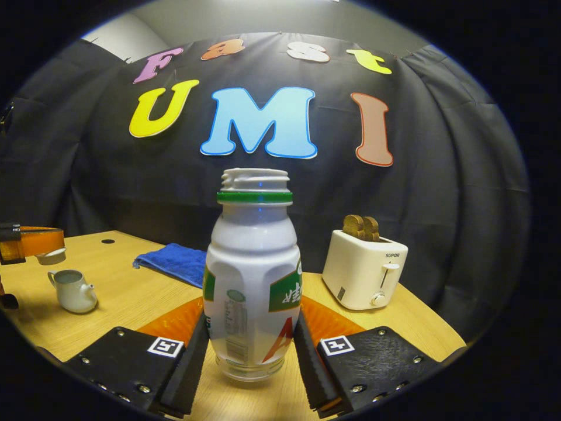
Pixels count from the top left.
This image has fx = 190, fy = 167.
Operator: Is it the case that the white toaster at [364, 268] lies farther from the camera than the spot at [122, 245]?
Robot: No
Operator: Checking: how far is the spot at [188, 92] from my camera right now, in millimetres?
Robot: 507 millimetres
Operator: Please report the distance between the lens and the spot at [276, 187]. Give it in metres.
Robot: 0.088 metres
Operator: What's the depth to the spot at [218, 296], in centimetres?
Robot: 8.1 centimetres
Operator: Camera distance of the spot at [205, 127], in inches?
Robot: 20.0 inches
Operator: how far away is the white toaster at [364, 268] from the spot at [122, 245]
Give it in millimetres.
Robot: 712 millimetres
